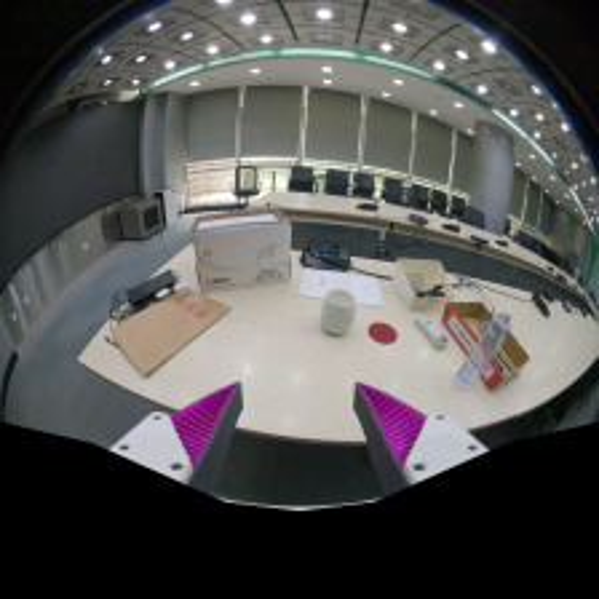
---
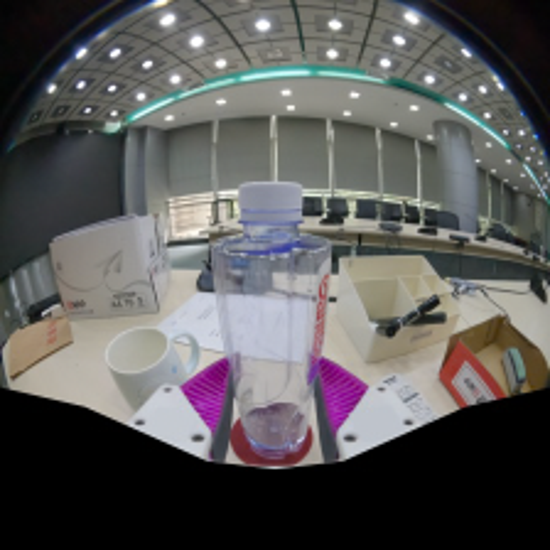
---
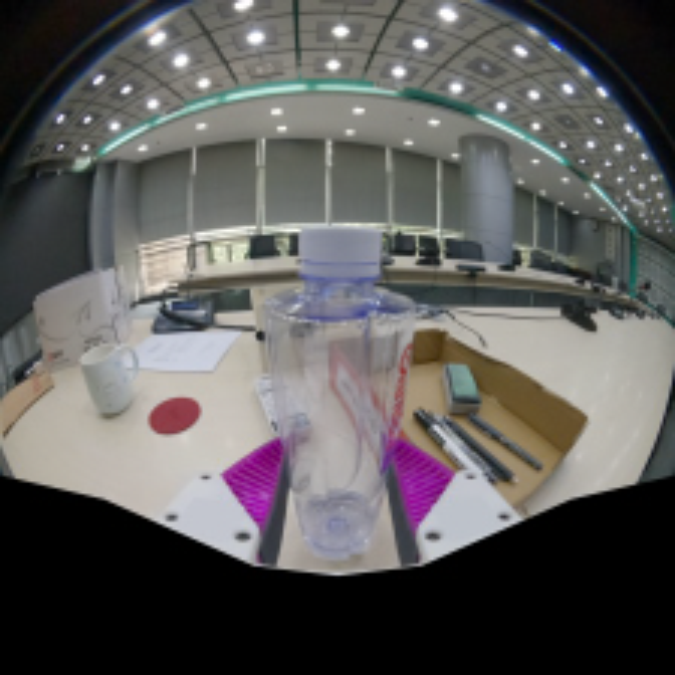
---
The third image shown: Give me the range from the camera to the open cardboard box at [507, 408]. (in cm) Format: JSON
{"estimate_cm": 33.5}
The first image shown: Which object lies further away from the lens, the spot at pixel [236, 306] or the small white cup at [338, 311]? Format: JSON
{"estimate": "spot at pixel [236, 306]"}
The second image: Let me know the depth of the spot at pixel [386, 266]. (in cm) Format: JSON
{"estimate_cm": 39.5}
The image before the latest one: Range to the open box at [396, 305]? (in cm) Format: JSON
{"estimate_cm": 36.3}
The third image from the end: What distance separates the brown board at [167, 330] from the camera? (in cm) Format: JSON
{"estimate_cm": 58.5}
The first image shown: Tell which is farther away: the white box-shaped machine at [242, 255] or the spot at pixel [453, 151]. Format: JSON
{"estimate": "spot at pixel [453, 151]"}
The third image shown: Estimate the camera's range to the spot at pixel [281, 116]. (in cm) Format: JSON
{"estimate_cm": 297.0}
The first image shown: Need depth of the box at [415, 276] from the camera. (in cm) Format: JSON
{"estimate_cm": 80.1}
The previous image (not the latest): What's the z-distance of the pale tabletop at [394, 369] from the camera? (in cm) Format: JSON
{"estimate_cm": 26.6}
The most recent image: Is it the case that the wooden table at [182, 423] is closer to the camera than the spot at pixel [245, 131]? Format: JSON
{"estimate": true}
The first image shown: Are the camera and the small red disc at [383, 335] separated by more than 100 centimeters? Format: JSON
{"estimate": false}
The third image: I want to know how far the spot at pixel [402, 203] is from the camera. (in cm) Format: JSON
{"estimate_cm": 523.8}
